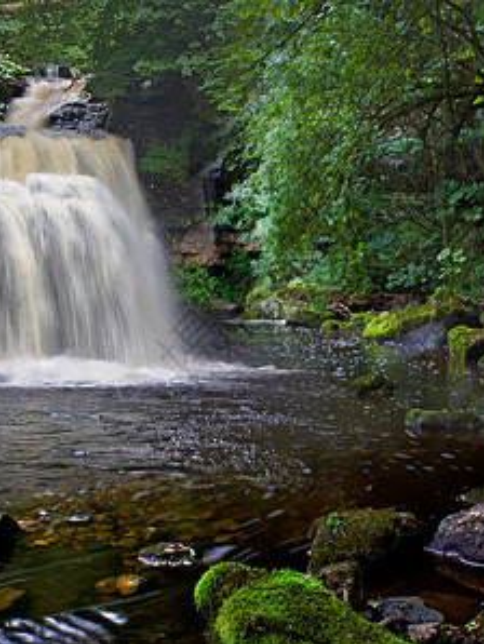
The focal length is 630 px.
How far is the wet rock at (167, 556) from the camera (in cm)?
338.7
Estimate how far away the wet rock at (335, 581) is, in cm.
281.4
